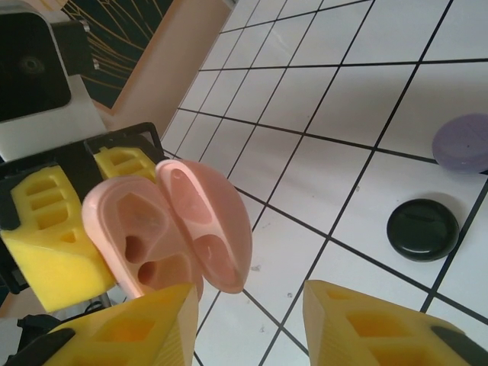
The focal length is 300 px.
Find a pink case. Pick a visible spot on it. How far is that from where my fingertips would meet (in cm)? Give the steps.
Where the fingertips would meet: pixel (250, 297), depth ≈ 9.3 cm
Pink case: pixel (178, 229), depth ≈ 10.3 cm
Ahead = object depth - fingertip depth = 10.3 - 9.3 = 1.0 cm
Right of the fingertips ≈ -2.4 cm
Down from the fingertips ≈ -2.0 cm
Total distance = √(ahead² + right² + down²) = √(1.0² + (-2.4)² + (-2.0)²) = 3.3 cm
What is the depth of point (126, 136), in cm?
15.2
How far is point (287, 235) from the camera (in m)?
0.334
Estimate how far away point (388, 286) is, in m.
0.244
